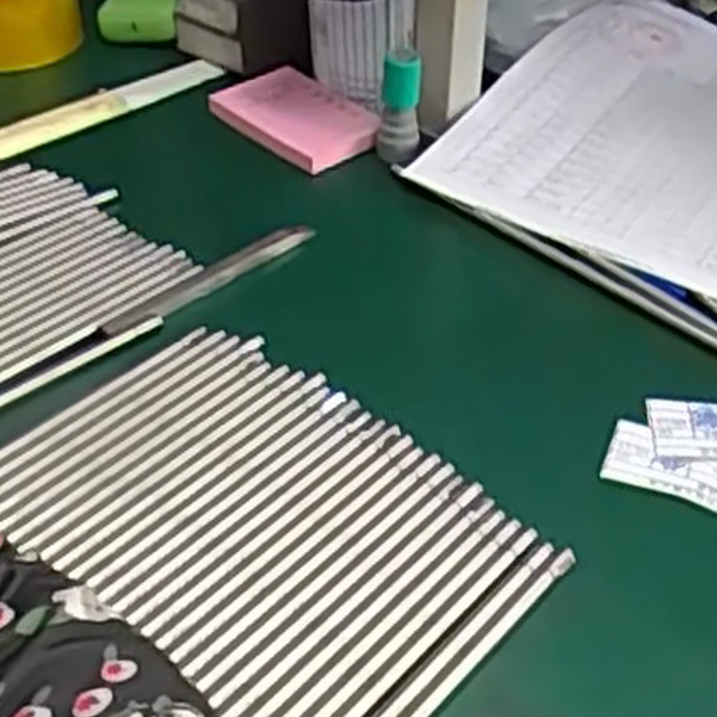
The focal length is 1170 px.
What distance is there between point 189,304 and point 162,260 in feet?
0.098

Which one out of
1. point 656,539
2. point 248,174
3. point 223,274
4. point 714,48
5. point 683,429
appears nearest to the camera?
point 656,539

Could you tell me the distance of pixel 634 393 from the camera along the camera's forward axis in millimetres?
540

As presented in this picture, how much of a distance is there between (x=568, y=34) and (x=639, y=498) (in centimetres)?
39.6

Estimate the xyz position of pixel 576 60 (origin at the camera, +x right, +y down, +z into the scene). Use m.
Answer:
(0.143, -0.195, 0.758)

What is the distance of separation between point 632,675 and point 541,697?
0.036 m

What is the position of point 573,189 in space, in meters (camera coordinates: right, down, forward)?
(0.123, -0.097, 0.663)

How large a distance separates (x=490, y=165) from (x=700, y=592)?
1.011 ft

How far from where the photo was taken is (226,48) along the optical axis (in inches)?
29.98

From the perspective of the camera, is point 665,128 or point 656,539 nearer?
point 656,539

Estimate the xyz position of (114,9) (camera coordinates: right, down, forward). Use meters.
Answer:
(-0.159, -0.229, 0.778)

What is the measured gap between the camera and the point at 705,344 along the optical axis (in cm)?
56.7

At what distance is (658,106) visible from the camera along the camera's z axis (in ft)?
2.434

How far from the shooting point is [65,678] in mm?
274

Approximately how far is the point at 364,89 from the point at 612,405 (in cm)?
28.6

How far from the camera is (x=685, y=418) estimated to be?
531 mm

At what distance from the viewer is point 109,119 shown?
0.724 meters

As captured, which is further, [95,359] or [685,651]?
[95,359]

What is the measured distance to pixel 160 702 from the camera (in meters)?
0.276

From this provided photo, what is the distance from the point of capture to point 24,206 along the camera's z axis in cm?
63.2

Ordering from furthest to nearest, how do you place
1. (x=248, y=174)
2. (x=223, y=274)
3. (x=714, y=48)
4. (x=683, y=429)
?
(x=714, y=48), (x=248, y=174), (x=223, y=274), (x=683, y=429)

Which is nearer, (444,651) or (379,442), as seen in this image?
(444,651)

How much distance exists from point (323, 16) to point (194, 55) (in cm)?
11.5
